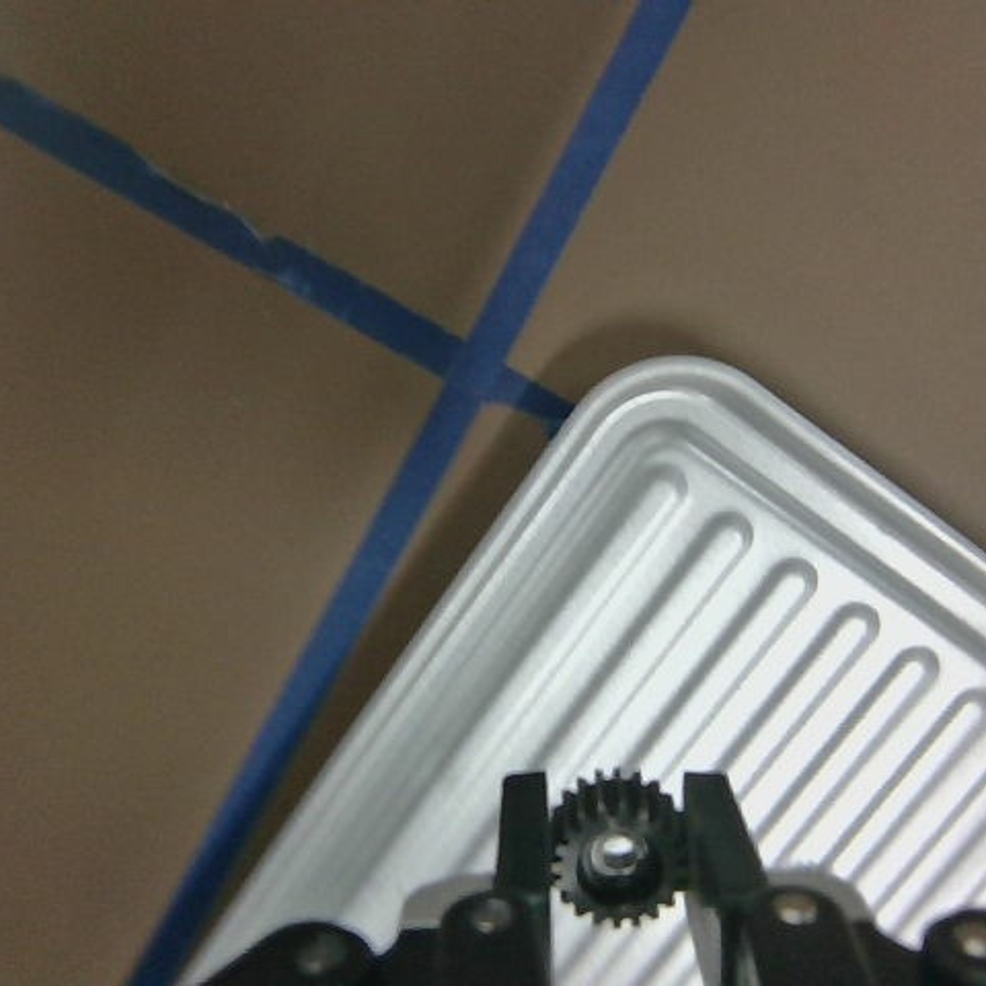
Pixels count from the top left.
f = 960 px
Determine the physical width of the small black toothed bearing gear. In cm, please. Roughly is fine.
Roughly 2 cm.
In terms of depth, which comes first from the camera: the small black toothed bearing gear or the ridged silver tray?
The small black toothed bearing gear.
